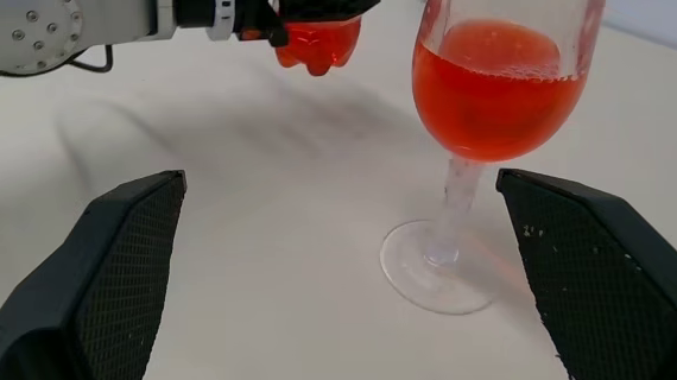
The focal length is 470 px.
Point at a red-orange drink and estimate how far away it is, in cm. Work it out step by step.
Pixel: (493, 99)
Endpoints: (443, 39), (545, 141)
Span in pixels = sqrt((545 - 443)^2 + (141 - 39)^2) = 144 px
True span ≈ 6.0 cm
Distance = focal length * true span / span in pixels = 470 * 6.0 / 144 = 19.6 cm
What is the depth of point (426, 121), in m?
0.213
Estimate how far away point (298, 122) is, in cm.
39.5
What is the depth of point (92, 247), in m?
0.067
